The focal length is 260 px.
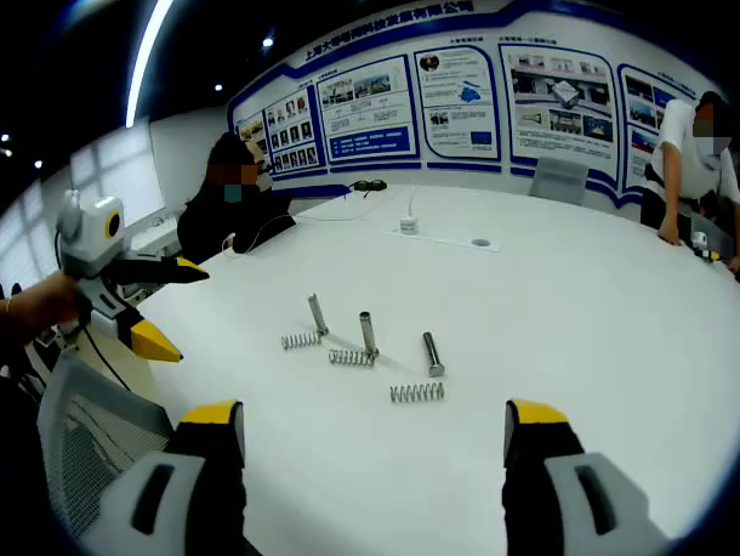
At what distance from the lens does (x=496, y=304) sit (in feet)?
1.077

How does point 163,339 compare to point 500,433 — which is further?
point 500,433

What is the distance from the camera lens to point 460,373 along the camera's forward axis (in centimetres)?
24.1

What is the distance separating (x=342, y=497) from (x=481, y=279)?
1.176ft

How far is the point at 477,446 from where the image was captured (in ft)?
0.549

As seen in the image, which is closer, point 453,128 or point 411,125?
point 453,128

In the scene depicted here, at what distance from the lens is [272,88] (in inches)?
104.49

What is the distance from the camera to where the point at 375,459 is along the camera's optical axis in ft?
0.571

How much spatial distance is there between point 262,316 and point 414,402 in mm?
274

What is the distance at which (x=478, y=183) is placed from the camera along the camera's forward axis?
199.7 cm

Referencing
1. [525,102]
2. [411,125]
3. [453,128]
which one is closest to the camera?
[525,102]

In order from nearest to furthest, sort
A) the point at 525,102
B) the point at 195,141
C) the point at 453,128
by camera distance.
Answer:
the point at 525,102 < the point at 453,128 < the point at 195,141

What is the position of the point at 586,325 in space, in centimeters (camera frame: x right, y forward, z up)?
(29.4, 25.0, -6.3)

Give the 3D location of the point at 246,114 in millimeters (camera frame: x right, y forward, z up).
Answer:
(-2023, 3195, 2679)

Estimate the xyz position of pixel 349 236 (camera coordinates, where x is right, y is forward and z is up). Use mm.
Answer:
(-51, 639, 106)

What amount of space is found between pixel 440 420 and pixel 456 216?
1.958 ft

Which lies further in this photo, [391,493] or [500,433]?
[500,433]

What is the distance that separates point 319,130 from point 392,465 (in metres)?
3.202

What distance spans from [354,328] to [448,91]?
2.243 m

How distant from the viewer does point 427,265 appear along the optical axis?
45.1 cm

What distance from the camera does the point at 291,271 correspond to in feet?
1.668

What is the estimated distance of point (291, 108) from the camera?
2678 millimetres

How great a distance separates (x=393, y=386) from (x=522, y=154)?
2.146 metres
